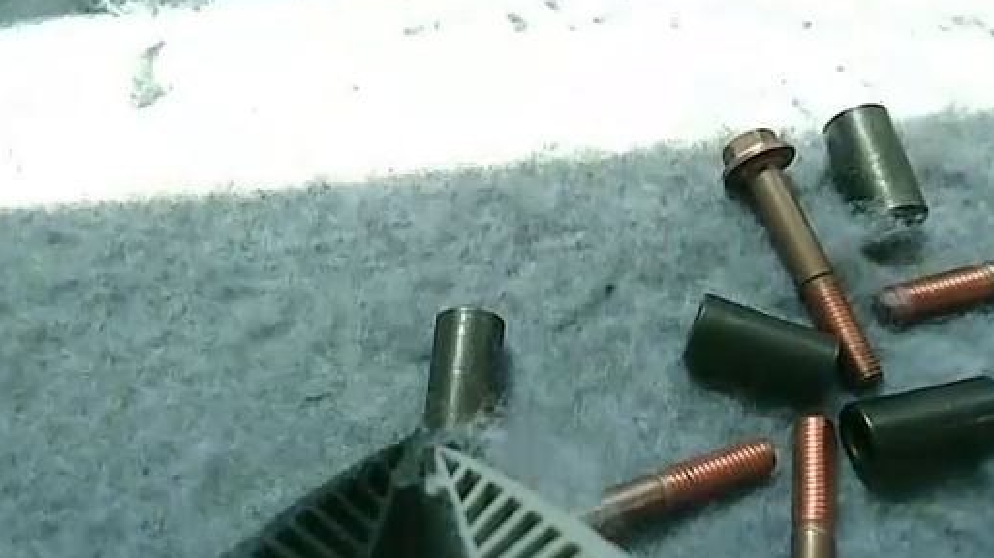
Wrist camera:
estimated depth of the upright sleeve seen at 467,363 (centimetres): 22
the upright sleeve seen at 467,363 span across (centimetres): 2
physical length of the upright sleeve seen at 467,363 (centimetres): 3
